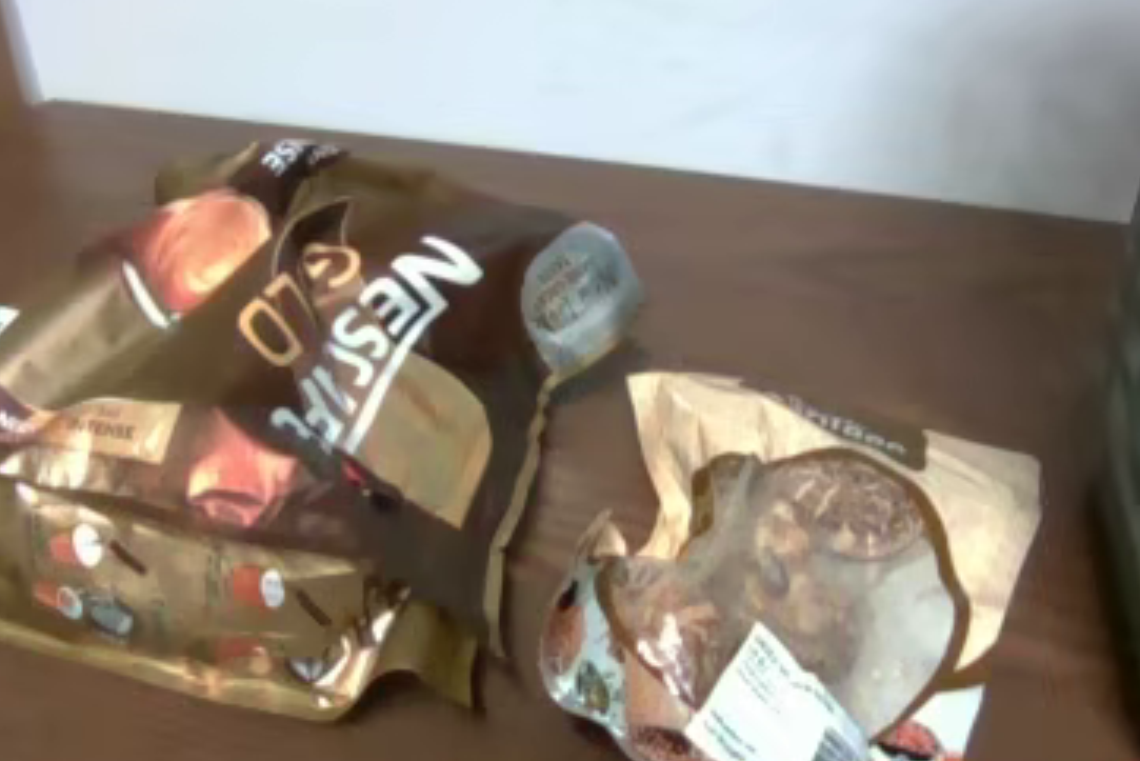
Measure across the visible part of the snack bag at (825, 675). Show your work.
Physical size ≈ 12.7 cm
Opposite edges: (554, 606), (973, 714)
Size in the image = sqrt((973 - 554)^2 + (714 - 606)^2) = 433 px
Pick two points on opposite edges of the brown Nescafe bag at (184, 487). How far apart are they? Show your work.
Physical size ≈ 18.5 cm
Opposite edges: (130, 674), (284, 144)
Size in the image = sqrt((284 - 130)^2 + (674 - 144)^2) = 552 px
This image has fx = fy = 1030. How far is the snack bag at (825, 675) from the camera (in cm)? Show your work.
Depth = focal length * physical size / size in the image = 1030 * 12.7 / 433 = 30.2 cm
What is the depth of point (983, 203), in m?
0.57
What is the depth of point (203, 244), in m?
0.33
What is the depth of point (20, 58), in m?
0.67
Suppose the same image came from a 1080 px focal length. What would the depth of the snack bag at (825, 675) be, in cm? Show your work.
Depth = focal length * physical size / size in the image = 1080 * 12.7 / 433 = 31.7 cm
